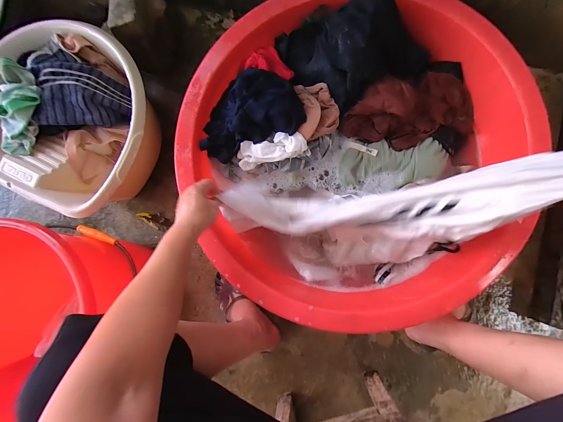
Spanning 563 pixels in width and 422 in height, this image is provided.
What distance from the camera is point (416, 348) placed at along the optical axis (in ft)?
1.875

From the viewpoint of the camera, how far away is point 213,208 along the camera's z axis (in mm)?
412

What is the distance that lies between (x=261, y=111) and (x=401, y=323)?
0.464 m

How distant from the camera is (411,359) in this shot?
0.571 metres

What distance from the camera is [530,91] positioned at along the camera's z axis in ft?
1.444

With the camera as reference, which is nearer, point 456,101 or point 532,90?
point 532,90

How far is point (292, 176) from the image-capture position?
1.811 ft

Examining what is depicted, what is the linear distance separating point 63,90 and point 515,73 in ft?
2.992

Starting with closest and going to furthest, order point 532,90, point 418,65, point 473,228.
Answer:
point 473,228
point 532,90
point 418,65

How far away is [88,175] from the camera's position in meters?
0.597

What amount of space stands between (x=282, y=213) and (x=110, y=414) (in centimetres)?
36.2

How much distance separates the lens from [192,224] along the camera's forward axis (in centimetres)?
36.6

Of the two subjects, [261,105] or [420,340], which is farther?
[420,340]

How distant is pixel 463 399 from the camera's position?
54.6cm

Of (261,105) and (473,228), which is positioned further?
(261,105)

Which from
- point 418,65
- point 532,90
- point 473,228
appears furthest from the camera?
point 418,65

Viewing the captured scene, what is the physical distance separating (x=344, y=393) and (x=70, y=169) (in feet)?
2.714

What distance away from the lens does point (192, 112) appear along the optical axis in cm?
51.1

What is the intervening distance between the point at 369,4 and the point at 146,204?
2.247 ft

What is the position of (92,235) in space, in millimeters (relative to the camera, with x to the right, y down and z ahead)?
(-359, 46, 470)

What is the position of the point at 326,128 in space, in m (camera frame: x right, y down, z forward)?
(0.093, -0.172, 0.512)

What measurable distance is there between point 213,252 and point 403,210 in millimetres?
345

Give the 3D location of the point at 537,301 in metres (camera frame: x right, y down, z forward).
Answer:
(0.566, 0.200, 0.544)
